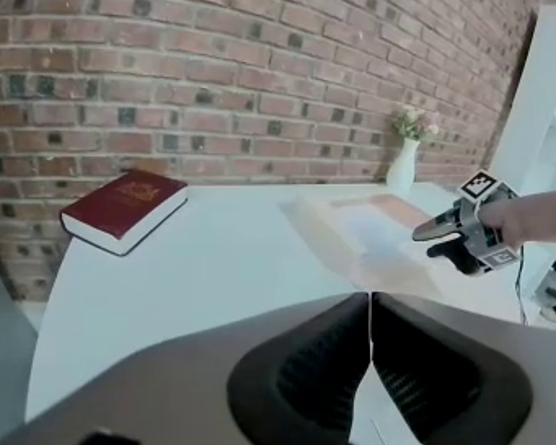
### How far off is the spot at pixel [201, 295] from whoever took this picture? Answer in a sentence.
The range from the camera to the spot at pixel [201, 295] is 41.5 cm.

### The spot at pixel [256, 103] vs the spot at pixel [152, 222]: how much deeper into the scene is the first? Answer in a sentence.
The depth gap between the spot at pixel [152, 222] and the farther spot at pixel [256, 103] is 11.8 cm.

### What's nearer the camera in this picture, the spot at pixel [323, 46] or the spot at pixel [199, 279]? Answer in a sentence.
Depth-wise, of the spot at pixel [323, 46] and the spot at pixel [199, 279], the nearer is the spot at pixel [199, 279].

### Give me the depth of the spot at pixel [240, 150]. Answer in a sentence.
The range from the camera to the spot at pixel [240, 150] is 69.9 cm.

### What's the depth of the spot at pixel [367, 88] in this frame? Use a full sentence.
The camera's distance to the spot at pixel [367, 88] comes out to 69.2 cm.

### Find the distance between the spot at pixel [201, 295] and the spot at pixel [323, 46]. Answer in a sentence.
Going straight from the spot at pixel [201, 295] to the spot at pixel [323, 46] covers 66.5 cm.

